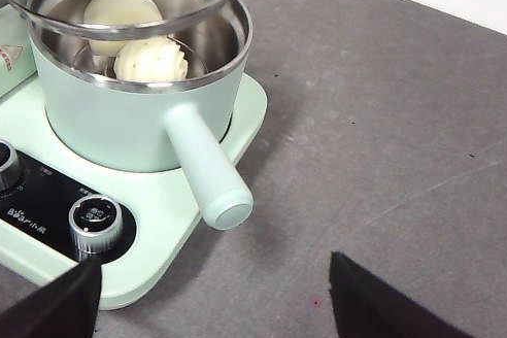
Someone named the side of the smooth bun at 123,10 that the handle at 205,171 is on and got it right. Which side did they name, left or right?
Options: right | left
right

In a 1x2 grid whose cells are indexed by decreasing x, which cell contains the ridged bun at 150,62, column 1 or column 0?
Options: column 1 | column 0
column 1

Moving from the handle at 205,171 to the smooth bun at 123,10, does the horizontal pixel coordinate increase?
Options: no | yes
no

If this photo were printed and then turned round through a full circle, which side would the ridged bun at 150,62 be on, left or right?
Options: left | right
left

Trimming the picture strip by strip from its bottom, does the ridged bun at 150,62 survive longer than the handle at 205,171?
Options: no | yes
yes

